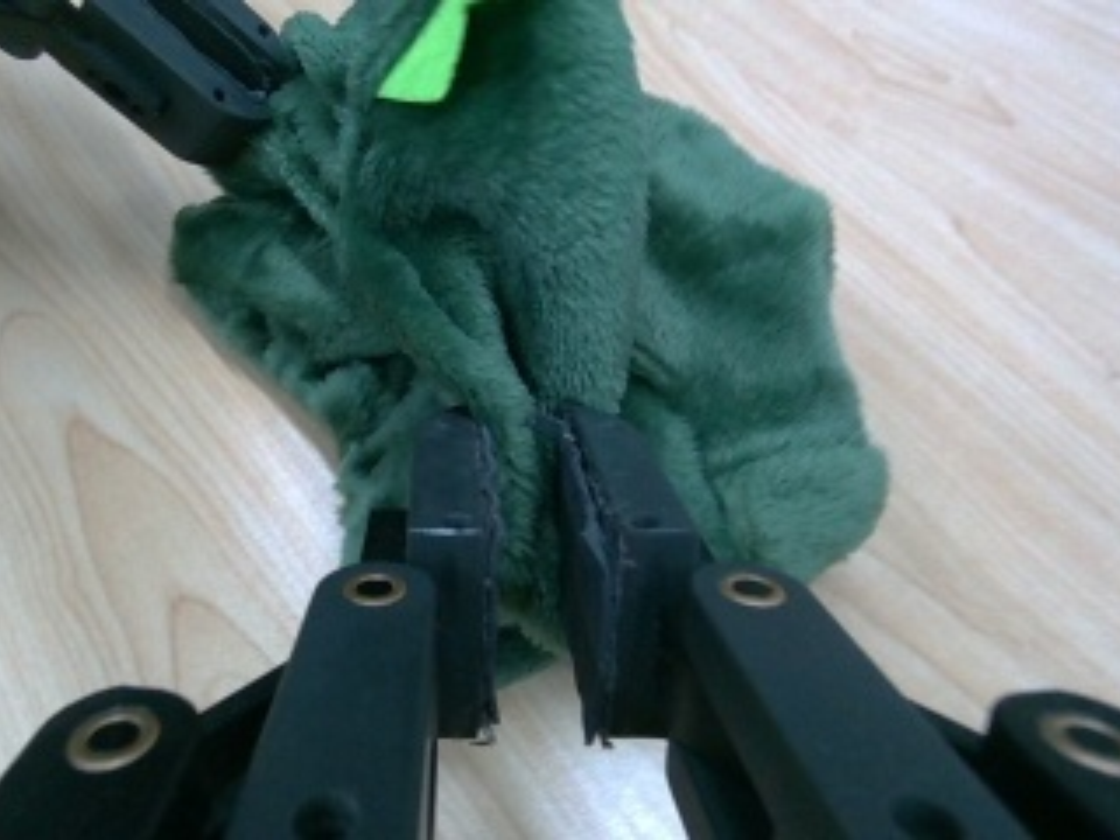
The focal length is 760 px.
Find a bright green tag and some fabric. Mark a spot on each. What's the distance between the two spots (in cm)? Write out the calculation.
Bright green tag: pixel (421, 78), depth ≈ 10.5 cm
Fabric: pixel (519, 250), depth ≈ 11.0 cm
Difference in the image plane ≈ 2.7 cm
Depth difference = 11.0 − 10.5 = 0.5 cm
Total distance = √(difference in the image plane² + depth difference²) = √(2.7² + 0.5²) = 2.7 cm
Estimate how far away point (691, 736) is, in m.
0.070
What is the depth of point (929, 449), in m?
0.178
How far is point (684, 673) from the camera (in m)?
0.073
